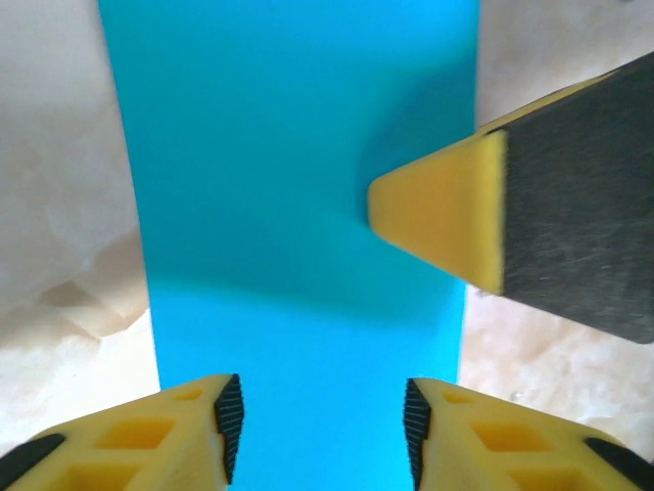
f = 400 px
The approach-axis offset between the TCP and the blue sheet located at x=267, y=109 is 0.07 m.
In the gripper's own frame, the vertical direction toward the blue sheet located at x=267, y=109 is up.
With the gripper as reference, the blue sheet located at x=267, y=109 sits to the left.
